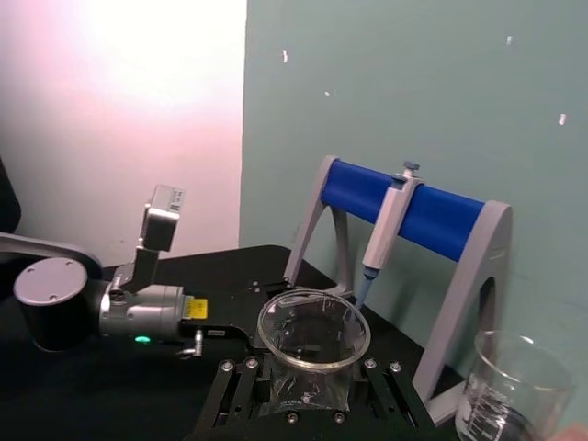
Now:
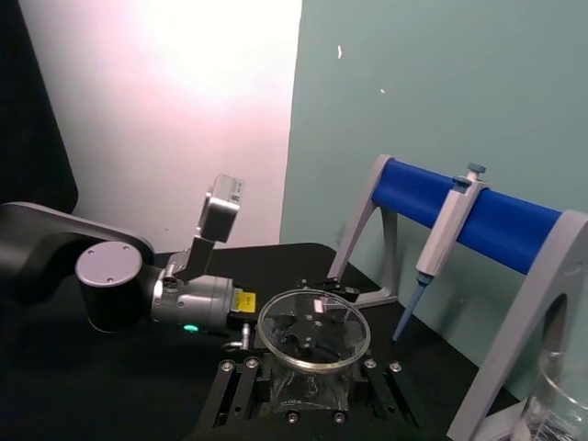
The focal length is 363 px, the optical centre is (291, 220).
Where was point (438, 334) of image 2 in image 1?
[391, 324]
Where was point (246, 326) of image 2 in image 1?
[199, 332]
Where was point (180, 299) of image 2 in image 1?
[129, 311]
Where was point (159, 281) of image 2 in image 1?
[106, 295]
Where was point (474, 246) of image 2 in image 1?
[414, 239]
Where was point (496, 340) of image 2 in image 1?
[436, 325]
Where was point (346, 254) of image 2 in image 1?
[300, 254]
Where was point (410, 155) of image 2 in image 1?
[355, 155]
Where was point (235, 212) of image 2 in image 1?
[175, 221]
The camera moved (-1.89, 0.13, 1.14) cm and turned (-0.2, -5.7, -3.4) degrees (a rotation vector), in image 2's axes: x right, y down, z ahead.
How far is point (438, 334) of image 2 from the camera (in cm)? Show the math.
Same point in image 1: (391, 324)
Lens distortion: small
Corrected for the turn = (391, 324) rotated by (0.2, 5.7, 3.4) degrees = (424, 333)
Parallax in x = 424 - 438 = -14 px
Pixels from centre = 424 - 291 = 133 px
Depth = (focal length * move right - pixels from centre * move ahead) / parallax = (363 * (-1.89) - 133 * 1.14) / (-14) = (-686.07 - 151.62) / (-14) = -837.69 / (-14) = 59.8 cm
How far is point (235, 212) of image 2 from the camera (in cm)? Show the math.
Same point in image 1: (175, 221)
Lens distortion: small
Corrected for the turn = (175, 221) rotated by (0.2, 5.7, 3.4) degrees = (214, 214)
Parallax in x = 214 - 235 = -21 px
Pixels from centre = 214 - 291 = -77 px
Depth = (focal length * move right - pixels from centre * move ahead) / parallax = (363 * (-1.89) - (-77) * 1.14) / (-21) = (-686.07 - (-87.78)) / (-21) = -598.29 / (-21) = 28.5 cm
